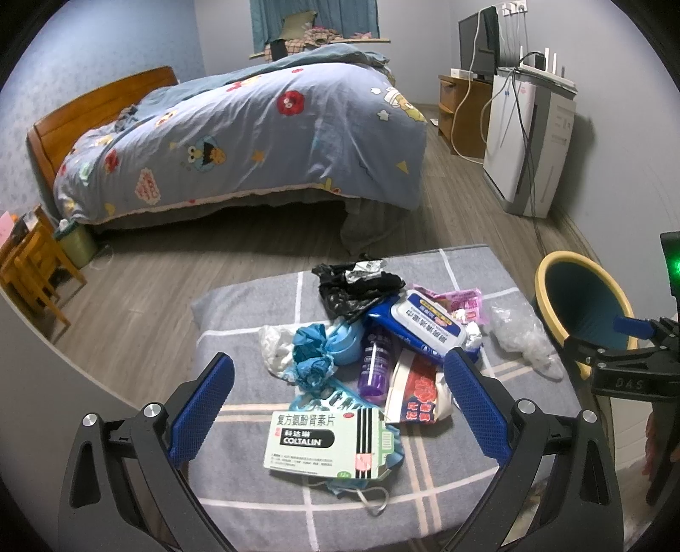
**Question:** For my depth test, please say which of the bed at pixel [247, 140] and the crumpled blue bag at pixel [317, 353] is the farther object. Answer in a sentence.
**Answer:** Of the bed at pixel [247, 140] and the crumpled blue bag at pixel [317, 353], the one sitting further away is the bed.

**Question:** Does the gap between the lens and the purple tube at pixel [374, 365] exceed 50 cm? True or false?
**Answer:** false

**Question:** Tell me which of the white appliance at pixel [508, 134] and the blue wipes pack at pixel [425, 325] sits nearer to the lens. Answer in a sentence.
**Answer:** Between the white appliance at pixel [508, 134] and the blue wipes pack at pixel [425, 325], the one that comes first in depth is the blue wipes pack.

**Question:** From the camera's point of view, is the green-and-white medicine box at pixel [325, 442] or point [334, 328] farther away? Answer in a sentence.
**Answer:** Between the green-and-white medicine box at pixel [325, 442] and point [334, 328], the one that lies farther from the camera is point [334, 328].

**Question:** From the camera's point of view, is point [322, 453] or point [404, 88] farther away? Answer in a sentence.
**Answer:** Of point [404, 88] and point [322, 453], the more remote from the camera is point [404, 88].

